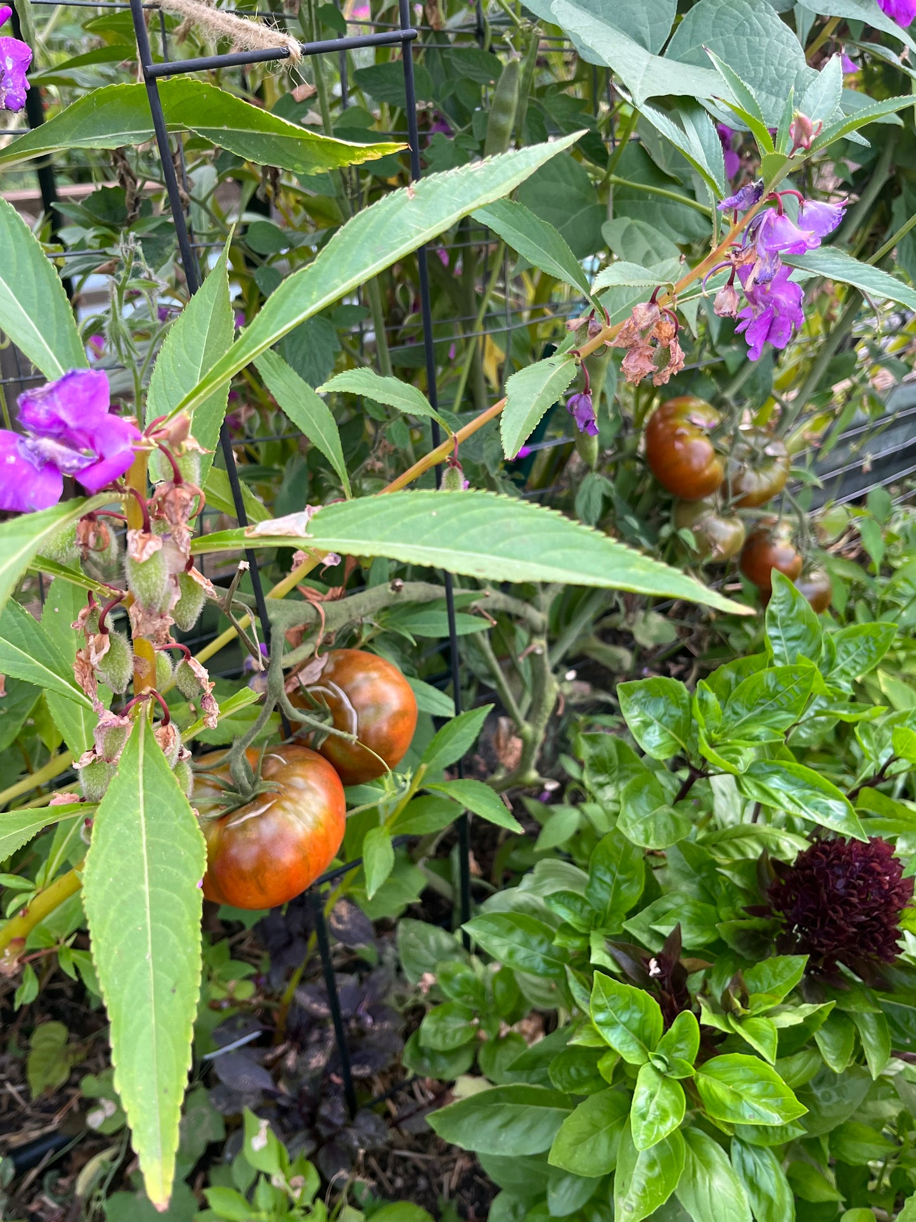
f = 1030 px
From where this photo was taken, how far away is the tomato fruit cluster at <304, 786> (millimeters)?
approx. 442 mm
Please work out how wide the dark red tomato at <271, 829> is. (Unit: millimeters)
approx. 66 mm
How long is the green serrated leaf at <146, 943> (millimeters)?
approx. 141 mm
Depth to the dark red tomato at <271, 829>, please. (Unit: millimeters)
approx. 422 mm
